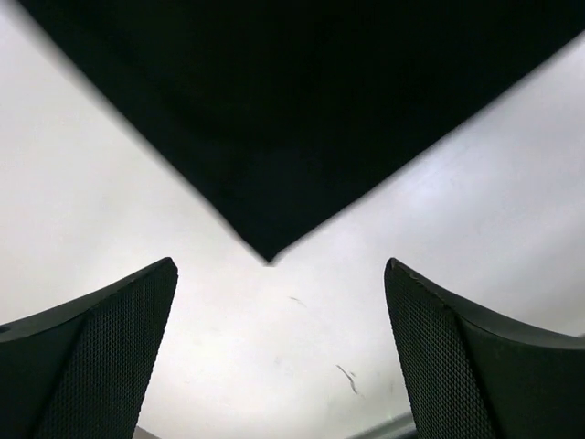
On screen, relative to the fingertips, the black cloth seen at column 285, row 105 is higher.
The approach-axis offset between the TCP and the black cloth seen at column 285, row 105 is 11.2 centimetres.
